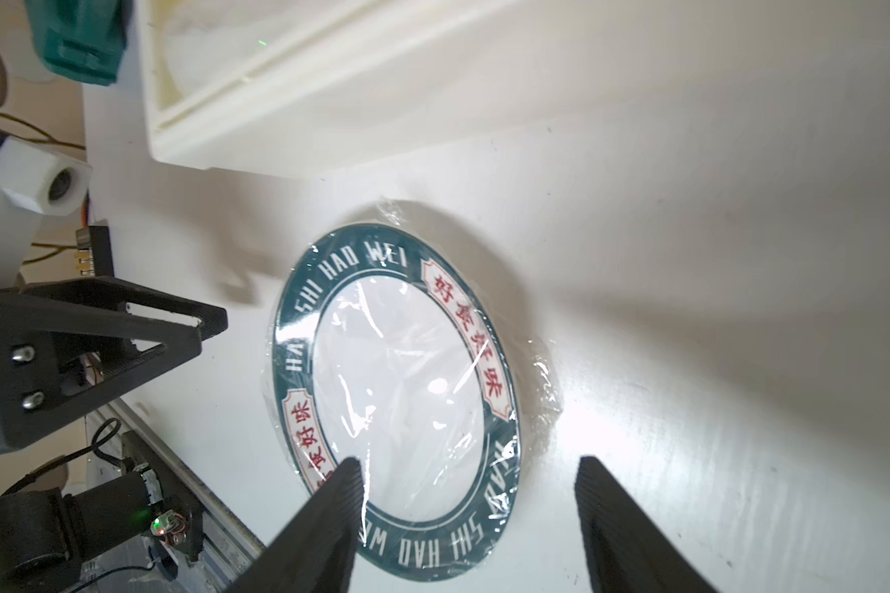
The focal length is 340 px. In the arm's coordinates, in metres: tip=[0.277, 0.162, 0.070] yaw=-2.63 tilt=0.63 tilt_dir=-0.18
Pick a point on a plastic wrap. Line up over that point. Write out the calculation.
Plastic wrap: pixel (392, 388)
Going straight down, the gripper lands at: (530, 402)
Error right in the image ~ -0.076 m
Error up in the image ~ -0.008 m (as if seen from straight overhead; perspective puts the point's pixel above the landing spot)
Image right, in the arm's axes = (cos(yaw), sin(yaw)) = (cos(-2.63), sin(-2.63)) = (-0.872, -0.490)
Image up, in the arm's axes = (-sin(yaw), cos(yaw)) = (0.490, -0.872)
Move = error right * image right + error up * image up = -0.076 * (-0.872, -0.490) + (-0.008) * (0.490, -0.872) = (0.062, 0.044) m
Goal = tip + move = (0.277, 0.162) + (0.062, 0.044) = (0.339, 0.206) m
Length of the move = sqrt(0.062**2 + 0.044**2) = 0.076 m
Lined up to begin with (within 0.02 m)? 0.076 >= 0.02, so no
